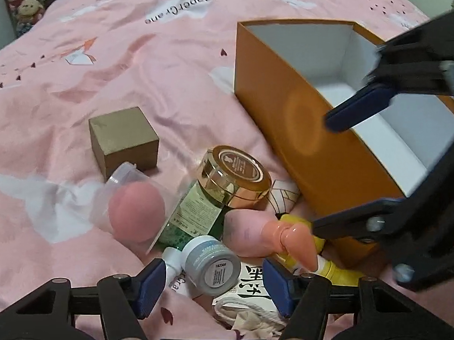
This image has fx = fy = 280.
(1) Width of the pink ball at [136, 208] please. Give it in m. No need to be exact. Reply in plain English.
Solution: The span of the pink ball at [136, 208] from edge to edge is 0.05 metres.
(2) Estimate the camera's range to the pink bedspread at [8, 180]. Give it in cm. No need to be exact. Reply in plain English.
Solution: The camera is separated from the pink bedspread at [8, 180] by 19 centimetres.
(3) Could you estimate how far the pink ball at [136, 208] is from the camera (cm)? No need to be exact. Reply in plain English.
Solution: The pink ball at [136, 208] lies at roughly 22 centimetres from the camera.
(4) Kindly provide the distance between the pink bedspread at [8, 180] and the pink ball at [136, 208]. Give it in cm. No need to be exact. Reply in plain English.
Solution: The real-world distance between the pink bedspread at [8, 180] and the pink ball at [136, 208] is approximately 12 centimetres.
